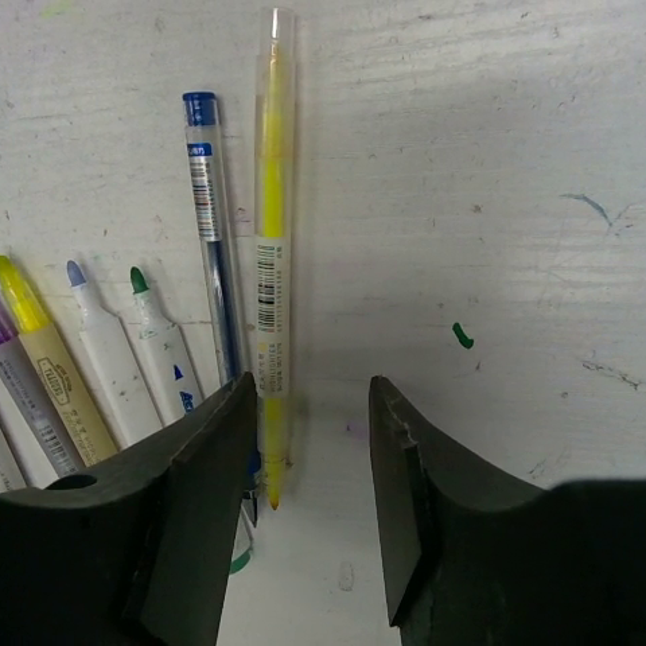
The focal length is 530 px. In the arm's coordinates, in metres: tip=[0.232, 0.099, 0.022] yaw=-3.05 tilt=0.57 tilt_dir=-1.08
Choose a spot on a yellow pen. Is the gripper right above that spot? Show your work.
Yellow pen: pixel (43, 343)
Spot straight below the gripper: (320, 373)
Gap right in the image ≈ -0.091 m
Gap up in the image ≈ 0.003 m
Image right, in the arm's axes = (cos(yaw), sin(yaw)) = (cos(-3.05), sin(-3.05)) = (-0.996, -0.091)
Image up, in the arm's axes = (-sin(yaw), cos(yaw)) = (0.091, -0.996)
Move = gap right * image right + gap up * image up = -0.091 * (-0.996, -0.091) + 0.003 * (0.091, -0.996) = (0.091, 0.005) m
Target = tip + move = (0.232, 0.099) + (0.091, 0.005) = (0.323, 0.104) m
Length of the move = sqrt(0.091^2 + 0.005^2) = 0.091 m
Lined up (within 0.02 m)? 0.091 >= 0.02, so no
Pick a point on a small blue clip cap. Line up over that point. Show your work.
Small blue clip cap: pixel (199, 104)
Spot straight below the gripper: (320, 373)
Gap right in the image ≈ -0.030 m
Gap up in the image ≈ 0.075 m
Image right, in the arm's axes = (cos(yaw), sin(yaw)) = (cos(-3.05), sin(-3.05)) = (-0.996, -0.091)
Image up, in the arm's axes = (-sin(yaw), cos(yaw)) = (0.091, -0.996)
Move = gap right * image right + gap up * image up = -0.030 * (-0.996, -0.091) + 0.075 * (0.091, -0.996) = (0.037, -0.072) m
Target = tip + move = (0.232, 0.099) + (0.037, -0.072) = (0.269, 0.027) m
Length of the move = sqrt(0.037^2 + (-0.072)^2) = 0.081 m
Lined up already (within 0.02 m)? 0.081 >= 0.02, so no
